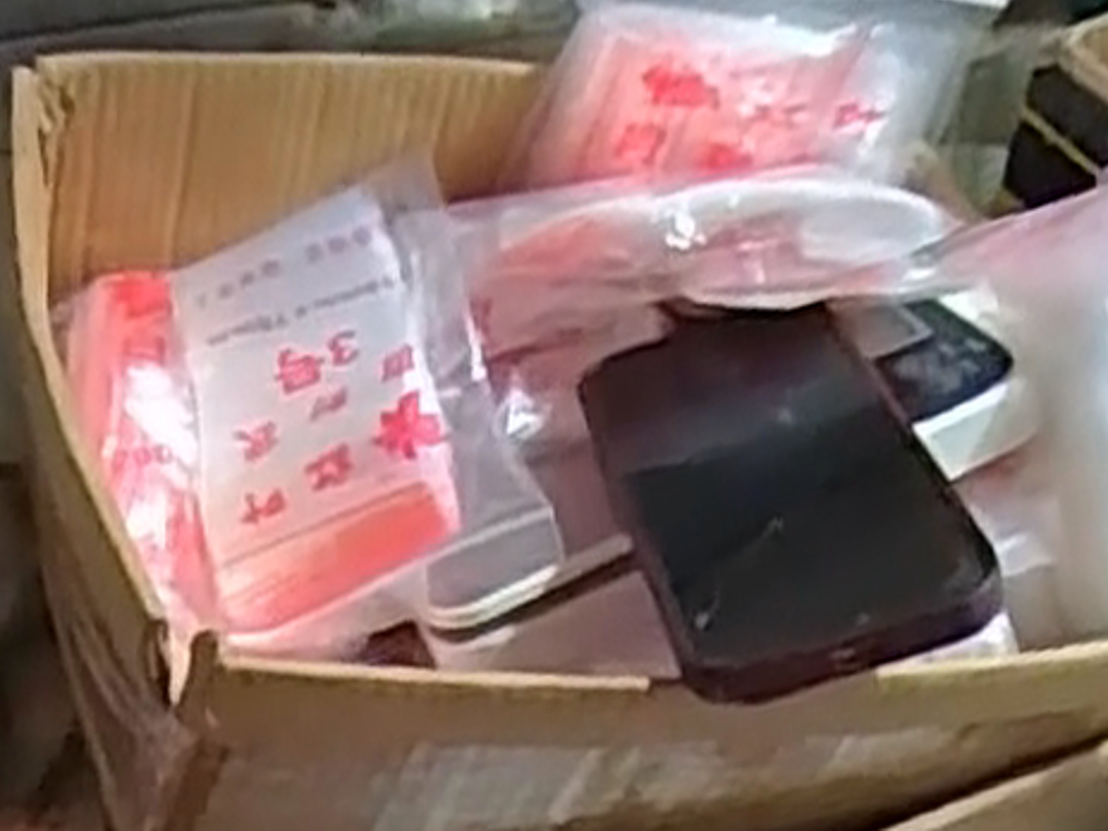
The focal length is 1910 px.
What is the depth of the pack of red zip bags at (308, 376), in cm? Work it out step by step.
Edge pixels: (304, 207), (452, 625)
Physical size: about 13.7 cm
Apparent size = sqrt((452 - 304)^2 + (625 - 207)^2) = 443 px
Depth = focal length * physical size / apparent size = 1910 * 13.7 / 443 = 59.1 cm
